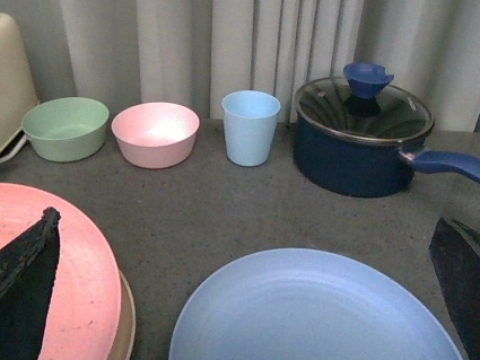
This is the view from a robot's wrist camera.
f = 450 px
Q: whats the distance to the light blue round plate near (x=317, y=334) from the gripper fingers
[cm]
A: 32.8 centimeters.
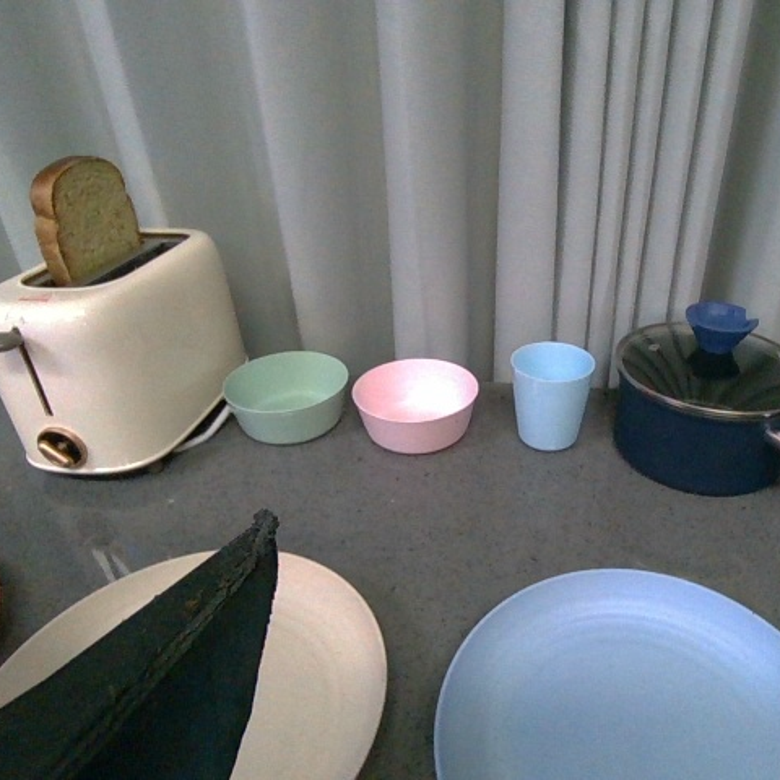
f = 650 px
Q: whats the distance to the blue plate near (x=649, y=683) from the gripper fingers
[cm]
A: 33.2 centimeters.
